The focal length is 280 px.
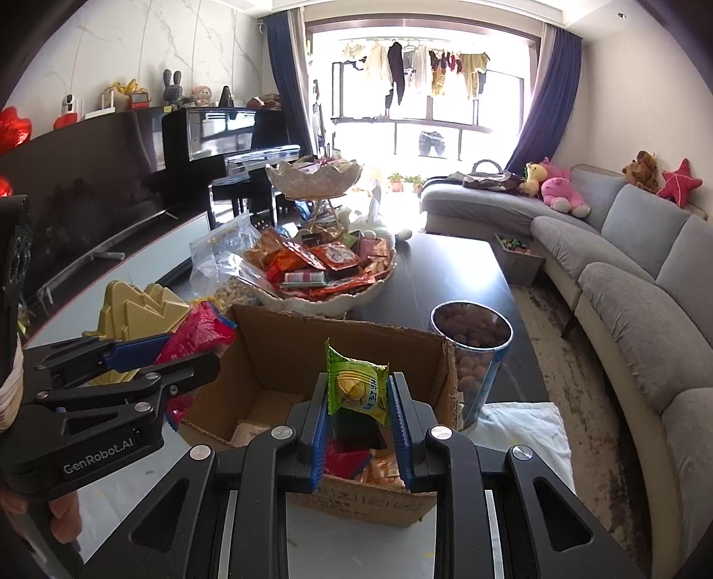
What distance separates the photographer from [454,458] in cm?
6.1

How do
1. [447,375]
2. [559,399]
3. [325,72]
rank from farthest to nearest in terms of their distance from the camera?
[325,72], [559,399], [447,375]

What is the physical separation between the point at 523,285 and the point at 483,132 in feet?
8.942

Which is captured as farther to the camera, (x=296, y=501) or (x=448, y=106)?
(x=448, y=106)

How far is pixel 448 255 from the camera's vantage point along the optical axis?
30.74 inches

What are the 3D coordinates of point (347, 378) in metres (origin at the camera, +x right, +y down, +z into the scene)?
(-0.005, 0.029, 0.108)

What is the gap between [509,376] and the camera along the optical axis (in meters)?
0.391

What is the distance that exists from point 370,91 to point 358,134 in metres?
0.700

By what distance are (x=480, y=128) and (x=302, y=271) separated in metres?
3.717

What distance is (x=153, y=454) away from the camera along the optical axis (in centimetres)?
25.1

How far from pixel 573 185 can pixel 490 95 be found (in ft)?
5.903

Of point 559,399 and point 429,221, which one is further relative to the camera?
point 429,221

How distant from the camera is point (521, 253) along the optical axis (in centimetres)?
132.0

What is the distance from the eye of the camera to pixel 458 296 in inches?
23.19

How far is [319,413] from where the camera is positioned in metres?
0.086

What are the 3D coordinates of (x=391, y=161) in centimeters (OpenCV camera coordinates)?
(45.9, -211.1, 357.7)

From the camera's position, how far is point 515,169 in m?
1.955

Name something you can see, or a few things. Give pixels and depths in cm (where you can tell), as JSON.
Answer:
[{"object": "grey sofa", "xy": [633, 276]}, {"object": "small green-and-yellow snack packet", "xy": [357, 383], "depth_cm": 10.7}]
